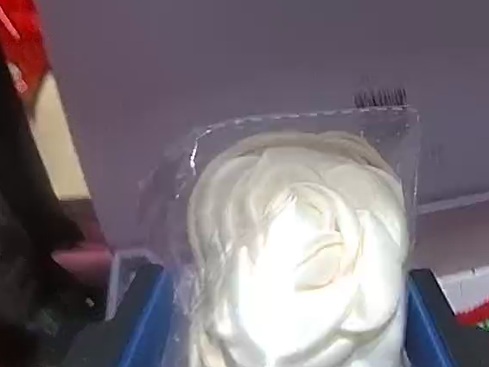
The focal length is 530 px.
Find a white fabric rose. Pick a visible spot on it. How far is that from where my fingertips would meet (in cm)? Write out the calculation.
Where the fingertips would meet: pixel (279, 278), depth ~ 13.1 cm
White fabric rose: pixel (294, 221), depth ~ 10.3 cm
Forward = object depth - fingertip depth = 10.3 - 13.1 = -2.8 cm
Right of the fingertips ~ 0.3 cm
Down from the fingertips ~ -1.9 cm
Distance = sqrt(forward**2 + right**2 + down**2) = sqrt((-2.8)**2 + 0.3**2 + (-1.9)**2) = 3.4 cm
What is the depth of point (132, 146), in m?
0.180
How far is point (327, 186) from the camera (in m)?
0.111
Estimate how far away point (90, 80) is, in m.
0.167
